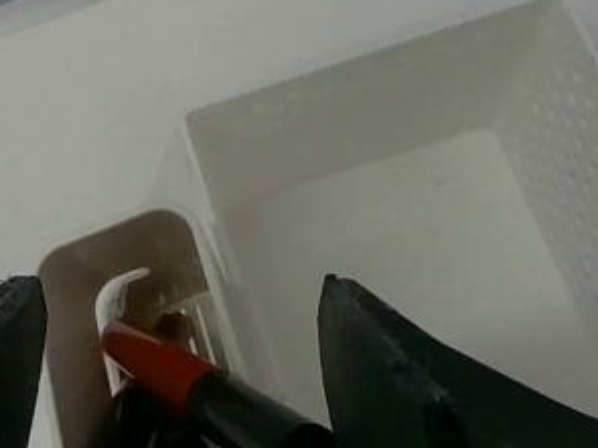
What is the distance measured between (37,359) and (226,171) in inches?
5.89

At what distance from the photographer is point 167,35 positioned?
35.2 cm

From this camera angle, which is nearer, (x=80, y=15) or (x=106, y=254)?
(x=106, y=254)

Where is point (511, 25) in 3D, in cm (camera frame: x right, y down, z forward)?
(6.4, -6.0, 25.0)

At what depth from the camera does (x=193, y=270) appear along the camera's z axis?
196 millimetres

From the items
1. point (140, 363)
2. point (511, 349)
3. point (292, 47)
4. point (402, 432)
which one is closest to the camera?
point (402, 432)

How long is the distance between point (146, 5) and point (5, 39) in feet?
0.224

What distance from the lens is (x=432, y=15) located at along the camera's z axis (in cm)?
35.3

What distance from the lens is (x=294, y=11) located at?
0.354 metres

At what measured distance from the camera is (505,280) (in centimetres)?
31.6

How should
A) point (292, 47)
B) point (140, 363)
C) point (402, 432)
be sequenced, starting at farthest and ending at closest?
point (292, 47) > point (140, 363) > point (402, 432)

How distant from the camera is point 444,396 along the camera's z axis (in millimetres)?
92

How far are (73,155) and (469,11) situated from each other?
0.594 ft

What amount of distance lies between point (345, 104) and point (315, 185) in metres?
0.067

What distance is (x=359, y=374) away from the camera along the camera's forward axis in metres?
0.118

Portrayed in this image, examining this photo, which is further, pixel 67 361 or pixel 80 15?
pixel 80 15

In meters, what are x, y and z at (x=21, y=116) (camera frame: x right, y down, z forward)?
(-0.123, -0.048, 0.341)

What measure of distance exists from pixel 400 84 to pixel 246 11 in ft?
0.385

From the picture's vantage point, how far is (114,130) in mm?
338

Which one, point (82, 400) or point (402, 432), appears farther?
point (82, 400)

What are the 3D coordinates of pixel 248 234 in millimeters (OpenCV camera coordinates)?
(-21, 4, 321)

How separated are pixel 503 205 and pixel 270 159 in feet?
0.320

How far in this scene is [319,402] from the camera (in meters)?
0.303
